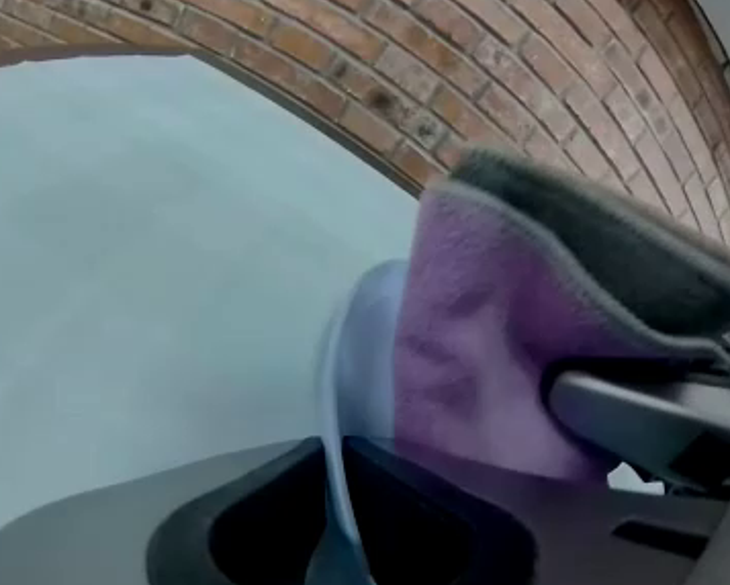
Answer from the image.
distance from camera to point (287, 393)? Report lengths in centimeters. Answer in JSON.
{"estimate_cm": 13.5}
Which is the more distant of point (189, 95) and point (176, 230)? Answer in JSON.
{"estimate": "point (189, 95)"}
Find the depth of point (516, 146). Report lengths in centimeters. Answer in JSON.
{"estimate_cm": 51.6}
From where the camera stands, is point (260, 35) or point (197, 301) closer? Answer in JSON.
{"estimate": "point (197, 301)"}
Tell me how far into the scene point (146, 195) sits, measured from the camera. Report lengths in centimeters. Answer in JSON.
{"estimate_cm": 14.5}
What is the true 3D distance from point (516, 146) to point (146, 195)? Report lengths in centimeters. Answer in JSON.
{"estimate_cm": 59.0}
